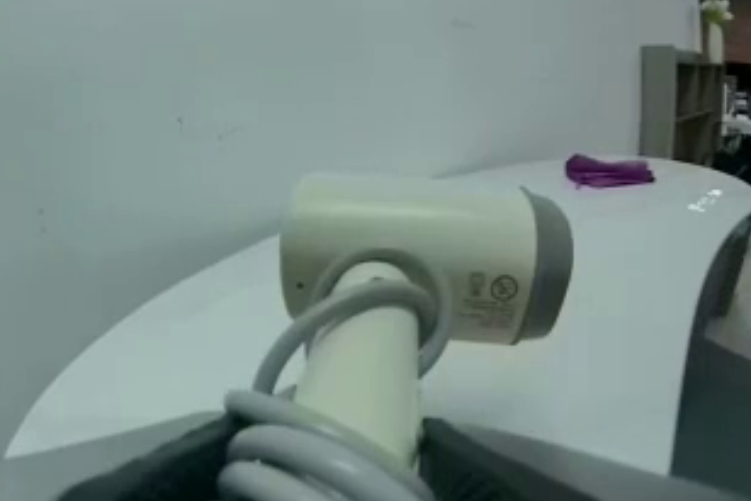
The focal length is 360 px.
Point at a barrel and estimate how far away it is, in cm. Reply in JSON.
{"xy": [431, 256], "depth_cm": 12.1}
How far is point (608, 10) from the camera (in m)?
0.914
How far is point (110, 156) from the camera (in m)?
0.498
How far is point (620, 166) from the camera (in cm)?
58.7
